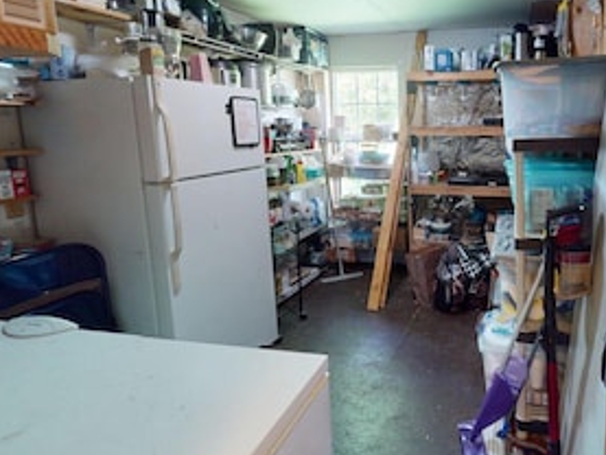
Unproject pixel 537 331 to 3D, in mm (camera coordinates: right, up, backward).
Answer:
(892, -404, -1540)

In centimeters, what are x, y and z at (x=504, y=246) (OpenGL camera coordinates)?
(94, -10, -188)

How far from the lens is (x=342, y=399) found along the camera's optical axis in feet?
7.93

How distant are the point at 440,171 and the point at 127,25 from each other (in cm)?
229

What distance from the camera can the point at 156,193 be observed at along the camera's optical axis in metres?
2.27

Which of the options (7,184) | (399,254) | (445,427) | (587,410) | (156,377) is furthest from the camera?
(399,254)

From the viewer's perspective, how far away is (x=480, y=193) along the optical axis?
316 centimetres

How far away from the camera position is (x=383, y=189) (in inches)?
161

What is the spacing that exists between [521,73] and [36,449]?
1350 mm

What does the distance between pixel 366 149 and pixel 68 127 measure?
7.59 ft

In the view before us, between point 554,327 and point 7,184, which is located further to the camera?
point 7,184

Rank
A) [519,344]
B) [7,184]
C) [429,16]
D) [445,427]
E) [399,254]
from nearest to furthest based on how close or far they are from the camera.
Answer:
[519,344] → [445,427] → [7,184] → [429,16] → [399,254]

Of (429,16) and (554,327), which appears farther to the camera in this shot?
(429,16)

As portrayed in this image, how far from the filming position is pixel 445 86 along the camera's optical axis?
330 centimetres

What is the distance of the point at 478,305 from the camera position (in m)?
3.09

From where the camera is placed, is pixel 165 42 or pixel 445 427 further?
pixel 165 42

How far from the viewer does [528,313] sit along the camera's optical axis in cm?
154

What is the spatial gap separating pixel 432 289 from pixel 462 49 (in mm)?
1972

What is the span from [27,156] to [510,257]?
2231mm

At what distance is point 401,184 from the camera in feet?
12.0

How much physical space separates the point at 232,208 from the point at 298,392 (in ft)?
6.18

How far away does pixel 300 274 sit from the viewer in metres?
3.66

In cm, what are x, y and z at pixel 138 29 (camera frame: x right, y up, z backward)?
(-71, 97, -239)
